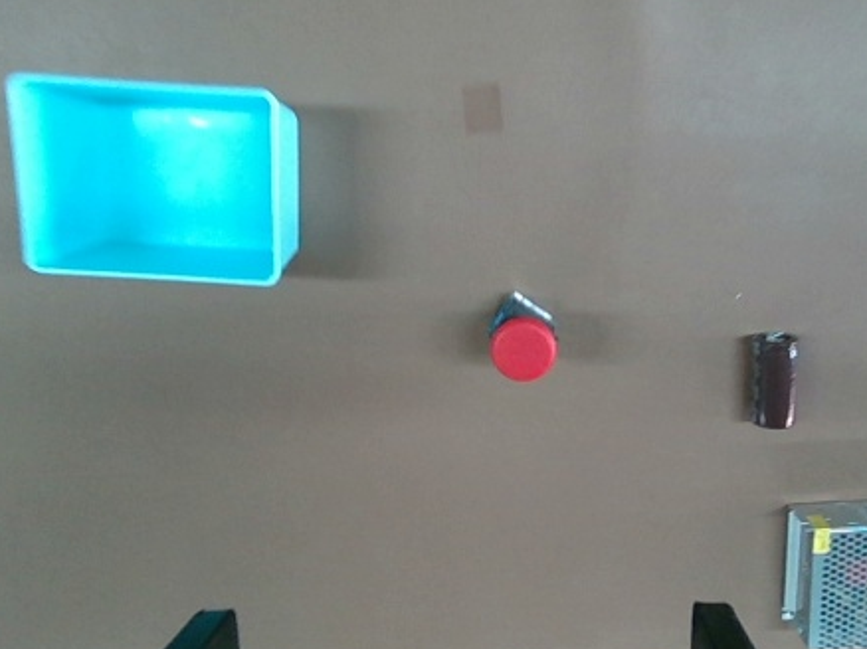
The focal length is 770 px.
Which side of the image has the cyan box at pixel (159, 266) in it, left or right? Left.
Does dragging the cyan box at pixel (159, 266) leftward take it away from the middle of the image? Yes.
